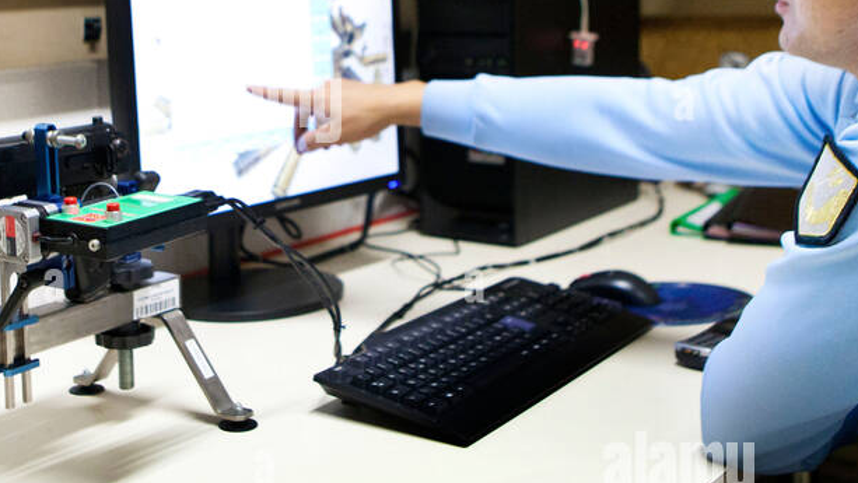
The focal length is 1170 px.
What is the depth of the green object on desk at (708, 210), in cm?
193.8
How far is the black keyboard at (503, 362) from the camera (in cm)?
120.6
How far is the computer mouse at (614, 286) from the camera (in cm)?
145.5
